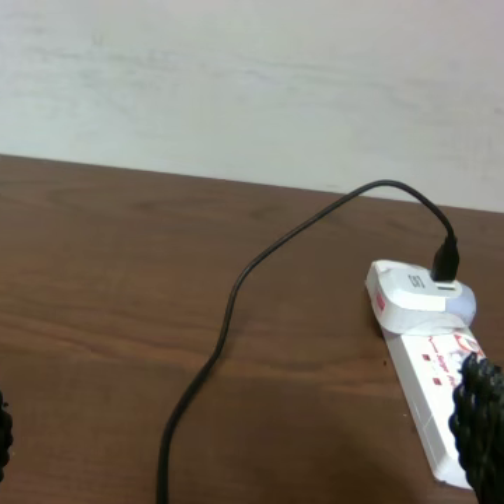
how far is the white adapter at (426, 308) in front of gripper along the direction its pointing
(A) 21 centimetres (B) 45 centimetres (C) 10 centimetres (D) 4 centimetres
(A) 21 centimetres
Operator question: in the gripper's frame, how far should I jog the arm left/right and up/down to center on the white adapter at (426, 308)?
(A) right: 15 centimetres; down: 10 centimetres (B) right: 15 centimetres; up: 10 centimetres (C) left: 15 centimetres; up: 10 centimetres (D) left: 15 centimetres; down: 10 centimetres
(A) right: 15 centimetres; down: 10 centimetres
